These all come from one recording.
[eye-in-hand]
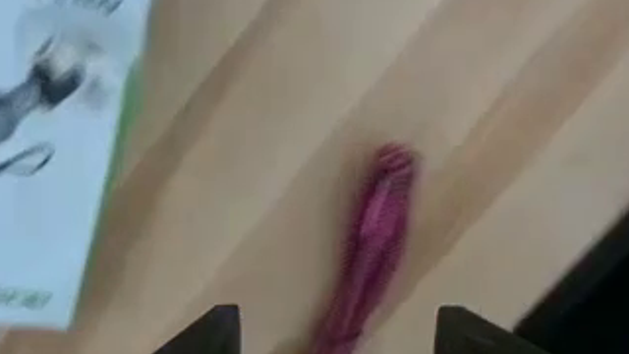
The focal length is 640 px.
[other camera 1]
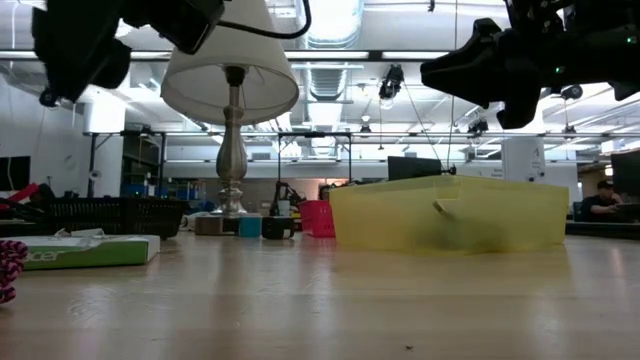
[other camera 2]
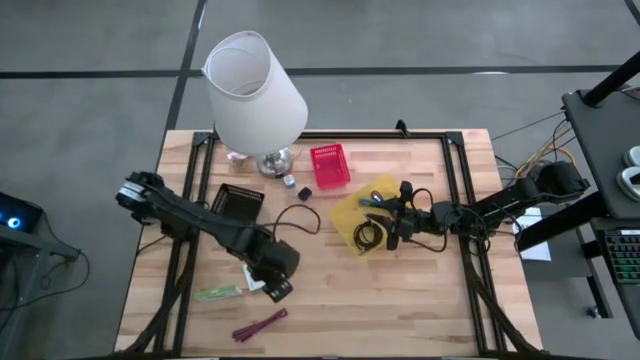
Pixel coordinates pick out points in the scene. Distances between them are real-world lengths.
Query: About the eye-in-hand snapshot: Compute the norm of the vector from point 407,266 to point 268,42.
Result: roughly 11 centimetres
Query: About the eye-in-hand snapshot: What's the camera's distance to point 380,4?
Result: roughly 21 centimetres
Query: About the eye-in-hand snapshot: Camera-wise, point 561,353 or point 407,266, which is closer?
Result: point 407,266
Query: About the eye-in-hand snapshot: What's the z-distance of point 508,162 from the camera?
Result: roughly 26 centimetres
